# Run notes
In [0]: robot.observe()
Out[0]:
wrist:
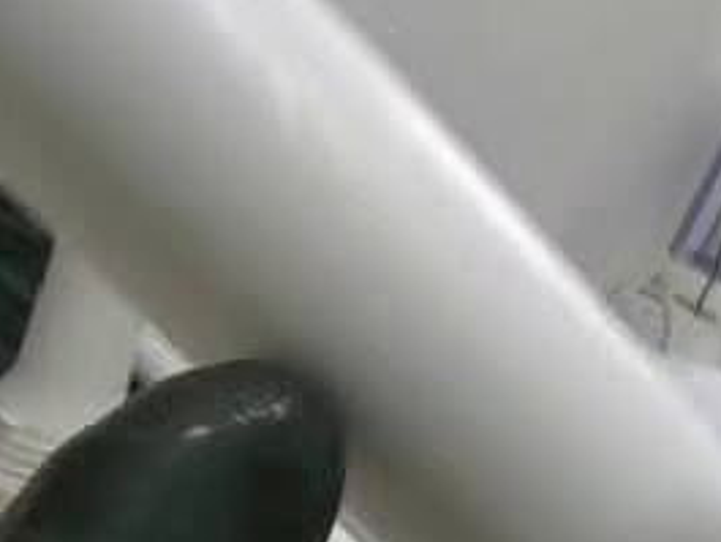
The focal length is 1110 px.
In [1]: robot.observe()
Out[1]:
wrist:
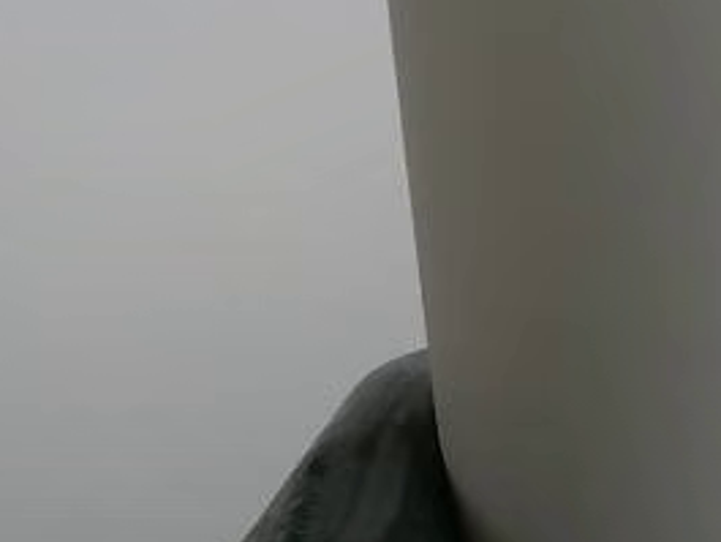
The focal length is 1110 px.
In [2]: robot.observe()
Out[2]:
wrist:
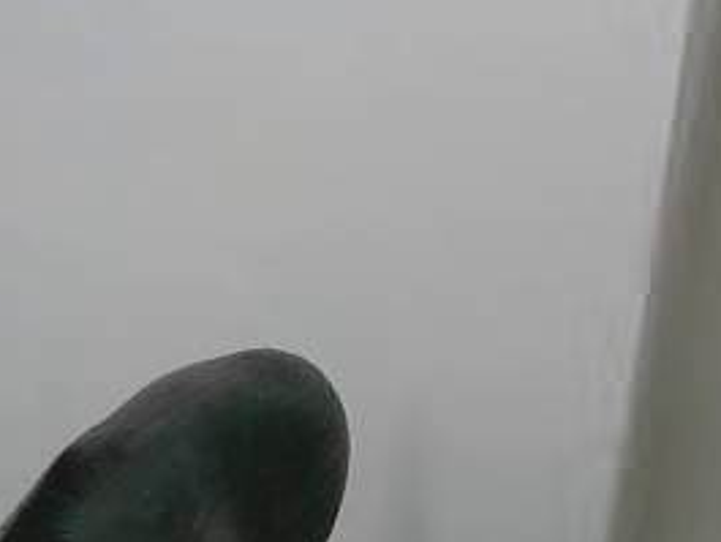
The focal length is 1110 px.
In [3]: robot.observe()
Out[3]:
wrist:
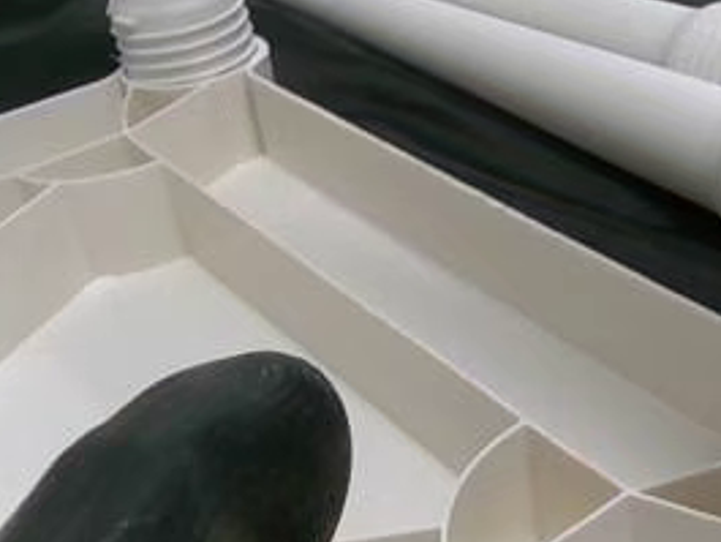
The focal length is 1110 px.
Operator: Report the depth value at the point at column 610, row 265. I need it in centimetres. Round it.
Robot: 28cm
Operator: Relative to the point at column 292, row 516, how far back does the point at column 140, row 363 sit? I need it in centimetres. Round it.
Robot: 25cm
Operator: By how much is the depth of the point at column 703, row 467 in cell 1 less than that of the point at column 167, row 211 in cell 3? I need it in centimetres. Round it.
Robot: 32cm
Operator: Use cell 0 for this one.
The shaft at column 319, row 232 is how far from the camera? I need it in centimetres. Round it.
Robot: 9cm
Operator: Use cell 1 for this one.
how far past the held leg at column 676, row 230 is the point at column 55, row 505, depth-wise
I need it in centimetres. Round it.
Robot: 49cm
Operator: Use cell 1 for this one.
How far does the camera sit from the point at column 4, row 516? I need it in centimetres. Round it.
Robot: 54cm
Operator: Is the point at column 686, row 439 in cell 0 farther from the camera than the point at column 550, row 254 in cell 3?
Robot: No
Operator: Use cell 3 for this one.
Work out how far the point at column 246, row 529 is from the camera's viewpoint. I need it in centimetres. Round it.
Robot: 8cm
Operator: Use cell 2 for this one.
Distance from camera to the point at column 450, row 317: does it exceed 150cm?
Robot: No
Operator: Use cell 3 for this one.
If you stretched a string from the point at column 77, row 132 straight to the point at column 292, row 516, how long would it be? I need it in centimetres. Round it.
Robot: 34cm
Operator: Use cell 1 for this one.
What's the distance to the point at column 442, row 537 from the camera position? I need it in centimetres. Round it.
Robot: 7cm
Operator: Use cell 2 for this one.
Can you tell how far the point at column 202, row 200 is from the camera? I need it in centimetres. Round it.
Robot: 56cm
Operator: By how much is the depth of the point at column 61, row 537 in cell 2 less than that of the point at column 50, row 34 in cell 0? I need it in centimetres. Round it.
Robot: 3cm
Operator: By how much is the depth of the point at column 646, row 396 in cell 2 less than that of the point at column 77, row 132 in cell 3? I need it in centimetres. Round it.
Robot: 32cm
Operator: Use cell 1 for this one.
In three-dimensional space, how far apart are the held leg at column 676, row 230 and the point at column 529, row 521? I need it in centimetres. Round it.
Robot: 2cm
